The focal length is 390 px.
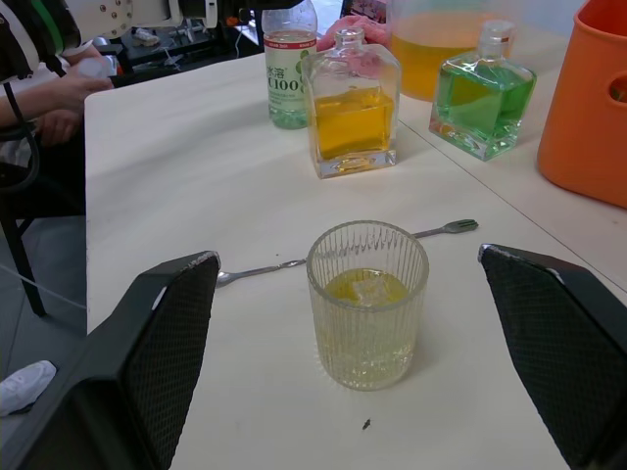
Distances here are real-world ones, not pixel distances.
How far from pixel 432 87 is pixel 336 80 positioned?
21.2 centimetres

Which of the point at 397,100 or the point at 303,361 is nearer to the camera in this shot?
the point at 303,361

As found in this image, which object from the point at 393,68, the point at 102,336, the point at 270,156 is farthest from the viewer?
the point at 270,156

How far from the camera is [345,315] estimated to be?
0.205 meters

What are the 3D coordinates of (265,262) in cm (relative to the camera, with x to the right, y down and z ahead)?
(-4.2, 2.7, 34.3)

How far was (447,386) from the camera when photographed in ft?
0.837

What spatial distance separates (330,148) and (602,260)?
26.9 centimetres

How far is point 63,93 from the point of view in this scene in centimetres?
86.0

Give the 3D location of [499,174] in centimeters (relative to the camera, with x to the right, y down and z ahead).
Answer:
(20.2, -6.3, 41.4)

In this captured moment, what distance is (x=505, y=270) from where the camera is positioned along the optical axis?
9.2cm

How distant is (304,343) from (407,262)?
10.4 centimetres

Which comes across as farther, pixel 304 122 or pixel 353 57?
pixel 304 122

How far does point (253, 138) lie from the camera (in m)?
0.497

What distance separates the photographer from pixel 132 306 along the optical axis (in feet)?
0.217

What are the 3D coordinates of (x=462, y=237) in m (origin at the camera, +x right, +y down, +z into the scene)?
(0.137, 0.004, 0.350)

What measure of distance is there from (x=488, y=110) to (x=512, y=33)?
76 mm

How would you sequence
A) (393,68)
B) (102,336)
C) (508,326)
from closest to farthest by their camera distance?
1. (102,336)
2. (508,326)
3. (393,68)

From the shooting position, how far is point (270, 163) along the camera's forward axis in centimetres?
45.7

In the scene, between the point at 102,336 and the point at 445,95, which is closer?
the point at 102,336

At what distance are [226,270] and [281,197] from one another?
110mm

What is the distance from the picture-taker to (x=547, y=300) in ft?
0.245

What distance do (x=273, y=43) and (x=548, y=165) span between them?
0.326m

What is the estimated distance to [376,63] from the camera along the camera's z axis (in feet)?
1.192
